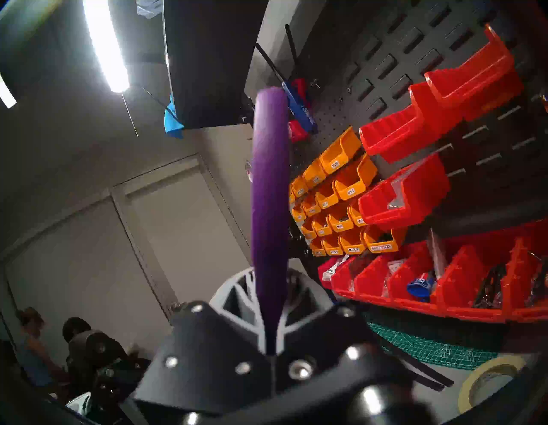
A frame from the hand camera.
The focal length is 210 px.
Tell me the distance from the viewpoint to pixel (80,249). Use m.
Approximately 1.870 meters

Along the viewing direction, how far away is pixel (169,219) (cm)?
Approximately 222.4 centimeters

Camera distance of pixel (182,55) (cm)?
Approximately 53.7 centimeters

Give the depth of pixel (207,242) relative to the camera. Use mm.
Approximately 2285 millimeters

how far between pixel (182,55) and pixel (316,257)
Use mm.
Approximately 802 millimeters

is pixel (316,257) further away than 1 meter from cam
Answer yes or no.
No

